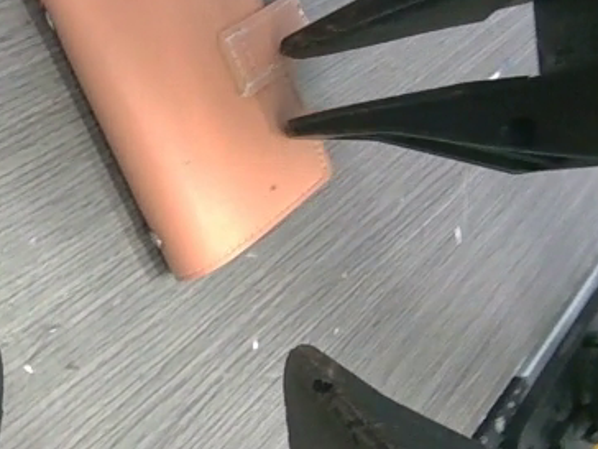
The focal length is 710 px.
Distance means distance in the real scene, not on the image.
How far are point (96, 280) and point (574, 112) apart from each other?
13.4cm

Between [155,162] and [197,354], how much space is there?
73 millimetres

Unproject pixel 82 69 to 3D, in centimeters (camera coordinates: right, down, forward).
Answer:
(-6.2, -4.4, 19.8)

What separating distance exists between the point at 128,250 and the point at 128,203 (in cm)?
1.6

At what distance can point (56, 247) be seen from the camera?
7.93 inches

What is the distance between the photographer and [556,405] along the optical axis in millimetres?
441

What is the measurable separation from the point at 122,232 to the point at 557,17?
0.139m

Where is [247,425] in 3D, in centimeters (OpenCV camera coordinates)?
(-1.9, 7.3, 25.8)

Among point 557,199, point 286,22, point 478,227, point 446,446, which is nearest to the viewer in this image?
point 446,446

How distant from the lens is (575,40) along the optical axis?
0.209 metres

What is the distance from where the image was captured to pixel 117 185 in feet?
0.706

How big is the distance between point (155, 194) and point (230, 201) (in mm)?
25

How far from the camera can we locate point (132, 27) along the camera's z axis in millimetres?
201

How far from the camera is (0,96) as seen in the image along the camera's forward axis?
191 mm

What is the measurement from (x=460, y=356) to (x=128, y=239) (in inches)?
8.54

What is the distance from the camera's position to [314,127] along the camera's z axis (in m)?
0.231

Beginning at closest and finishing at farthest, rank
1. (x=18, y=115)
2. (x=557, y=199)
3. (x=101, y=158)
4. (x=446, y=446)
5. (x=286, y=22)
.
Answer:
(x=446, y=446) < (x=18, y=115) < (x=101, y=158) < (x=286, y=22) < (x=557, y=199)

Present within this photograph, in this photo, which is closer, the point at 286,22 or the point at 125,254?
the point at 125,254

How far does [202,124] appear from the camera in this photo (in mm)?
215

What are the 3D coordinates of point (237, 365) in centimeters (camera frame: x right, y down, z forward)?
(-2.3, 5.1, 25.6)

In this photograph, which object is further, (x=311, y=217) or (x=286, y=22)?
(x=311, y=217)

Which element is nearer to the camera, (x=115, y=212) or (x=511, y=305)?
(x=115, y=212)

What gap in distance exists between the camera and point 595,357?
1.526ft
